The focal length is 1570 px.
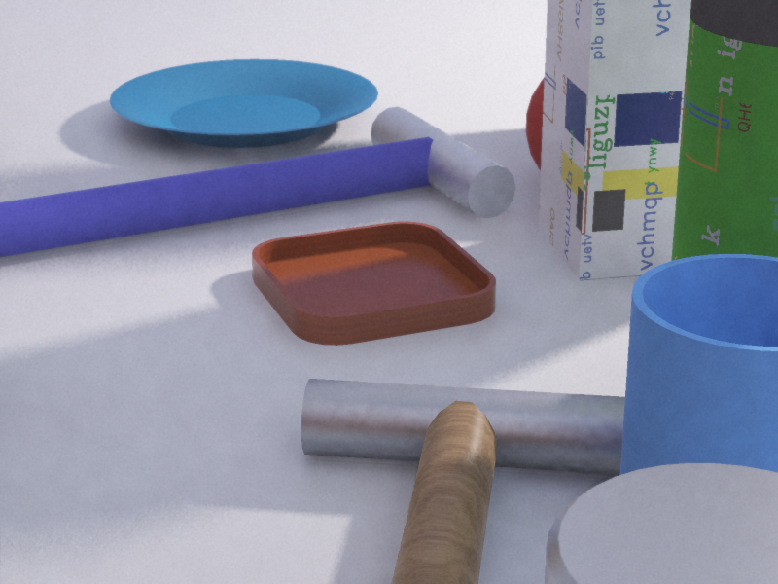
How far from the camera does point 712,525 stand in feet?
0.903

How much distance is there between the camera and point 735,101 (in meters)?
0.493

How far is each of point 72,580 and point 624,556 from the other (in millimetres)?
258

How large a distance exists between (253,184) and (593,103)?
0.590 feet

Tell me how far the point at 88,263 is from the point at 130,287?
0.121 feet

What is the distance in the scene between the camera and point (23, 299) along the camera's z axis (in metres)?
0.677

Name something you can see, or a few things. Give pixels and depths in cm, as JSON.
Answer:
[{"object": "hammer", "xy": [458, 454], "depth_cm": 50.1}]

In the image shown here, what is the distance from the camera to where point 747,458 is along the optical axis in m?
0.437

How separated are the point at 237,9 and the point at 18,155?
1.161ft

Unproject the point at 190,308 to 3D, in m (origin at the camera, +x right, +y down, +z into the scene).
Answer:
(-0.085, 0.007, 0.669)

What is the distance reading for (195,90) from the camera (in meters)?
0.944

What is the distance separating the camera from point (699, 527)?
0.275 meters

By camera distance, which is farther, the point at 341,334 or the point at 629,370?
the point at 341,334

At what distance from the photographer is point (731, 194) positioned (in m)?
0.504

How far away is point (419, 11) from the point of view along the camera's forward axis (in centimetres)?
116.4

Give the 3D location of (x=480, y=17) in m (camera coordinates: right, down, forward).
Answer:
(0.067, -0.201, 1.147)

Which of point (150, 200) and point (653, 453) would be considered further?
point (150, 200)

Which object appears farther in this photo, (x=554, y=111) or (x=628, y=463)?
(x=554, y=111)
